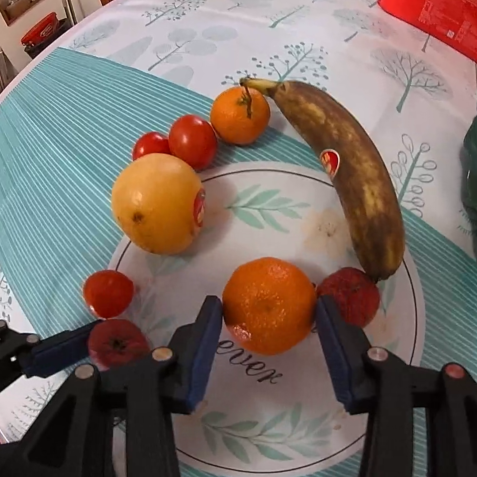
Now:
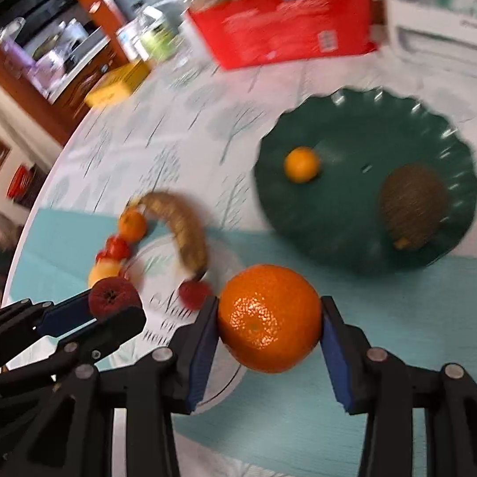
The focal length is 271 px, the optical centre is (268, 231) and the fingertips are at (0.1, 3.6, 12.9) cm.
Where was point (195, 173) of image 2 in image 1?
[361, 99]
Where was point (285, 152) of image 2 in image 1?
out of view
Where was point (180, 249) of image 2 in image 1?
[363, 211]
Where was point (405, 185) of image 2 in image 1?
out of view
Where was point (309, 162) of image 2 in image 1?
out of view
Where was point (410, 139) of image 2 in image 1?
out of view
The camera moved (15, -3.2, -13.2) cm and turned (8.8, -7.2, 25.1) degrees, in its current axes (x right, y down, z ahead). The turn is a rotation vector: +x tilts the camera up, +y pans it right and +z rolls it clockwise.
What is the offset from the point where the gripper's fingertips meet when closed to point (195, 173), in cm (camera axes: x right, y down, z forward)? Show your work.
Same point in image 1: (361, 99)
Lens distortion: noticeable, but triangulation still works here
With the camera's turn undone = (361, 99) rotated by (-8.8, 7.2, -25.1) degrees = (336, 110)
Disparity in x = 336 - 195 = 141 px
Pixels from centre = 336 - 268 = 68 px
Depth = (focal length × move right - pixels from centre × move ahead) / disparity = (271 × 15 - 68 × (-13.2)) / 141 = (4065 - (-897.6)) / 141 = 4962.6 / 141 = 35.2 cm
Right of the camera ≈ -10.0 cm
Down from the camera ≈ -7.9 cm
From the fingertips = (right, down, depth) - fingertips = (-10.0, -7.9, 35.2) - (0.1, 3.6, 12.9) = (-10.1, -11.5, 22.3) cm
Would the fingertips close on that exact spot? no
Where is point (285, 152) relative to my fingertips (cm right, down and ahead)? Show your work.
Same point in image 1: out of view, so can't triangulate
Depth ≈ 29.7 cm
Right of the camera ≈ 1.9 cm
Down from the camera ≈ -9.0 cm
From the fingertips = (right, down, depth) - fingertips = (1.9, -9.0, 29.7) - (0.1, 3.6, 12.9) = (1.8, -12.6, 16.8) cm
Would the fingertips close on that exact spot? no
